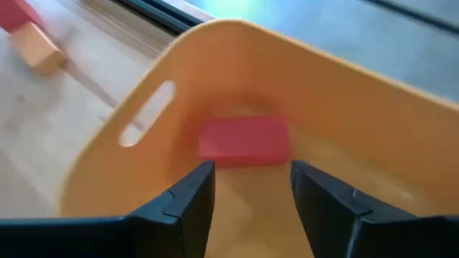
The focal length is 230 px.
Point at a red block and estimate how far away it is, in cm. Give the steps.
Position in the image: (244, 140)
Endpoints: (199, 144), (288, 139)
Apparent size = √((288 - 199)² + (144 - 139)²) = 89 px
Actual size ≈ 5.9 cm
Distance from the camera = focal length × actual size / apparent size = 230 × 5.9 / 89 = 15.2 cm
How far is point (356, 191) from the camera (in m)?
0.073
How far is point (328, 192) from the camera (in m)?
0.072
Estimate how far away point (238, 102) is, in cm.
17.8
